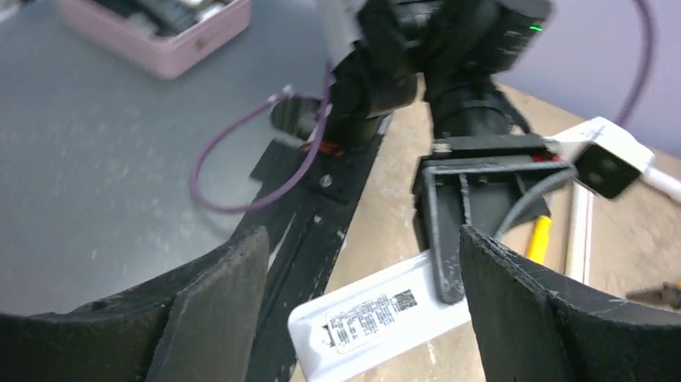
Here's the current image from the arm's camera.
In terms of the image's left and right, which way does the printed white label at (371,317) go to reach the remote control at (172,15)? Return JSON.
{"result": "left"}

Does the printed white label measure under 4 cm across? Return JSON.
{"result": true}

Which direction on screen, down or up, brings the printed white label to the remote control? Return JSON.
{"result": "up"}

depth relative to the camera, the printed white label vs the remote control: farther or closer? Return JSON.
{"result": "closer"}

